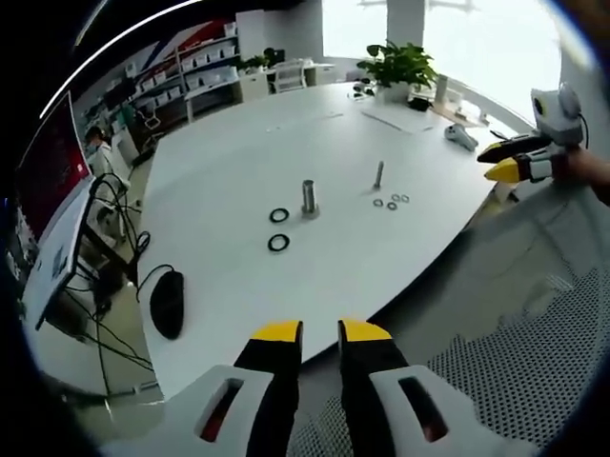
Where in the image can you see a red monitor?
(43, 162)

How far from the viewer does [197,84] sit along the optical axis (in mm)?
3487

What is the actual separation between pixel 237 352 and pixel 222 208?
0.28 metres

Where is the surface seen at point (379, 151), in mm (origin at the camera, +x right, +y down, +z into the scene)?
(168, -209, 491)

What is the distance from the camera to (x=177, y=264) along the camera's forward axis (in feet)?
0.98

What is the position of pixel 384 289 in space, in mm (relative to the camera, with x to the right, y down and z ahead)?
(95, 83, 262)

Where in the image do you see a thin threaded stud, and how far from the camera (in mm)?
[379, 174], 364 mm

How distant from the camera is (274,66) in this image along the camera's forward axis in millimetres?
2459

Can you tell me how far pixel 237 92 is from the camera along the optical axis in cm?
278.3

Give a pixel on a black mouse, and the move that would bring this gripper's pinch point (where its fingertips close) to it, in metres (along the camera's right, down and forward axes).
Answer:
(167, 303), offset (-0.226, 0.061, 0.106)

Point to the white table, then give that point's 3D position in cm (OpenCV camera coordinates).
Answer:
[238,152], at (-22.8, -22.7, 52.8)

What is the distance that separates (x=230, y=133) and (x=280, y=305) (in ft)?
2.16

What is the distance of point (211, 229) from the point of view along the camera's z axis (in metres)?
0.34

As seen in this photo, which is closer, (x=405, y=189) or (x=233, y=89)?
(x=405, y=189)

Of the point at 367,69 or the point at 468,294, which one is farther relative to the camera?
the point at 367,69

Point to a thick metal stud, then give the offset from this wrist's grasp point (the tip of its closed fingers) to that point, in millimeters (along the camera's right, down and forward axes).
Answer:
(308, 195), offset (-11, -106, 193)

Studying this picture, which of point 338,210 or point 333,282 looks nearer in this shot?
point 333,282

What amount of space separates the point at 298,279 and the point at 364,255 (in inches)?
4.12

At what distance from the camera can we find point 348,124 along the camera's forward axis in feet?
2.02

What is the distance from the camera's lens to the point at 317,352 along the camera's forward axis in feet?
0.70

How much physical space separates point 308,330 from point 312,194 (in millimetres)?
203

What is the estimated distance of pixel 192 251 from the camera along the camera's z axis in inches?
12.37
